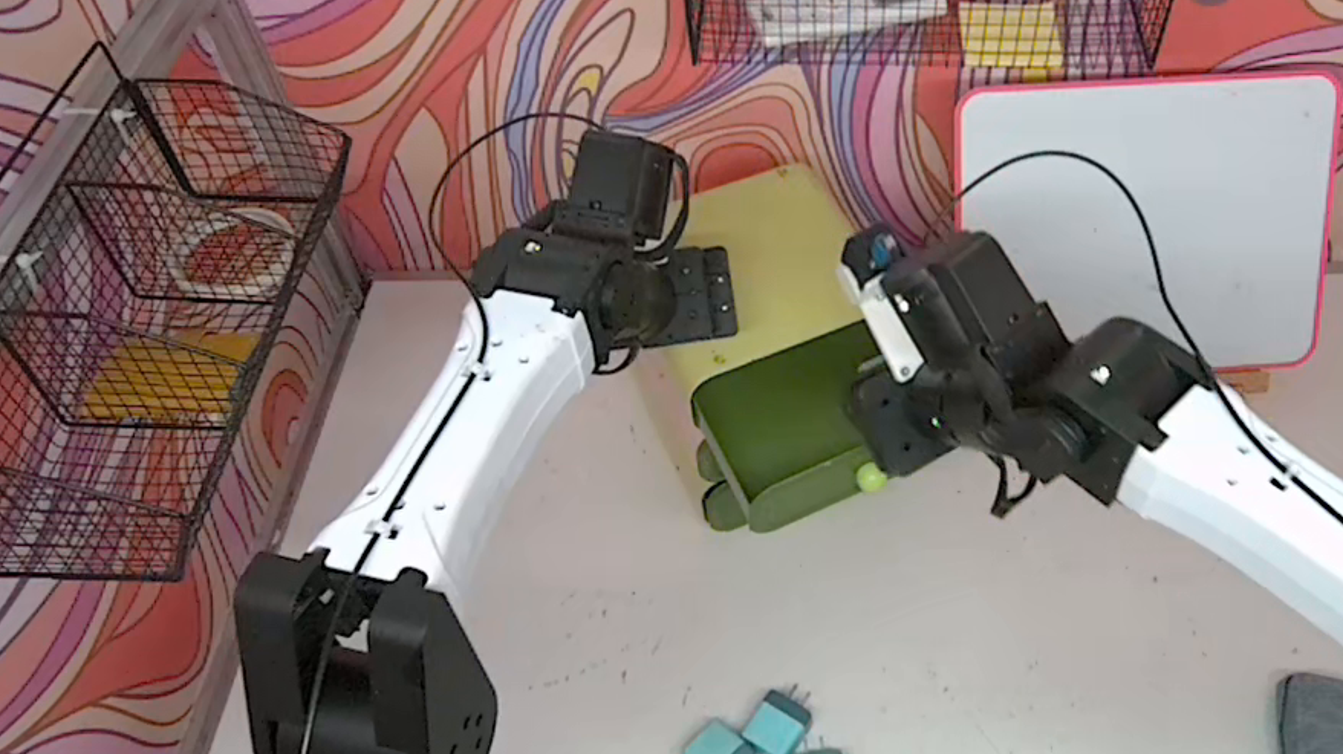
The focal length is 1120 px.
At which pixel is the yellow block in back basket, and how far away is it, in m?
(1028, 43), 0.839 m
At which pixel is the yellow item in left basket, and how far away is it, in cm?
(181, 380), 72.9 cm
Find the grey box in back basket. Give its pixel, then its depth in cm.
(855, 6), 90.8 cm
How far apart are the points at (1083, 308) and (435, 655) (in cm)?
71.3
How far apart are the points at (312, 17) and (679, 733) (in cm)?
71.6
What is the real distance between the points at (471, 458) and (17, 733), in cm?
50.3
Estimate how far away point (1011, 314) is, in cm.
58.3
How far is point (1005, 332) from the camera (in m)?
0.579
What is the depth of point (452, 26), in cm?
103.7
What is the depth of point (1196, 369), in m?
0.544
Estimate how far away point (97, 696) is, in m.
0.853
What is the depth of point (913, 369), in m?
0.691
